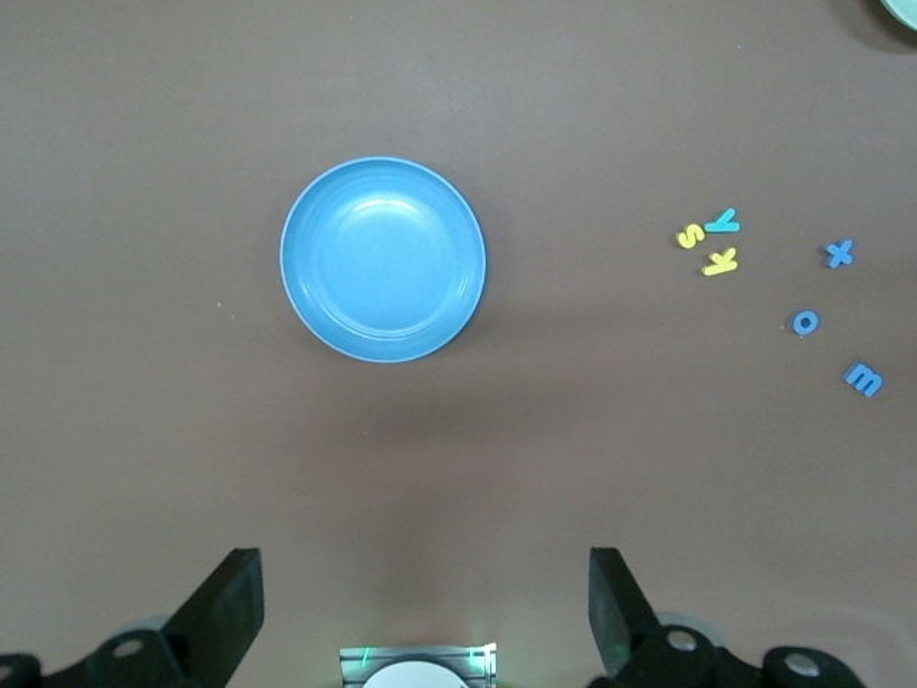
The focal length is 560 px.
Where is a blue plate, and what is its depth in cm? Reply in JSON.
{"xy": [383, 261], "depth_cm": 55.1}
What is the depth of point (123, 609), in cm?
66.8
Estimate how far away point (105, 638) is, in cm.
67.9
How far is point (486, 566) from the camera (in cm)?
65.5
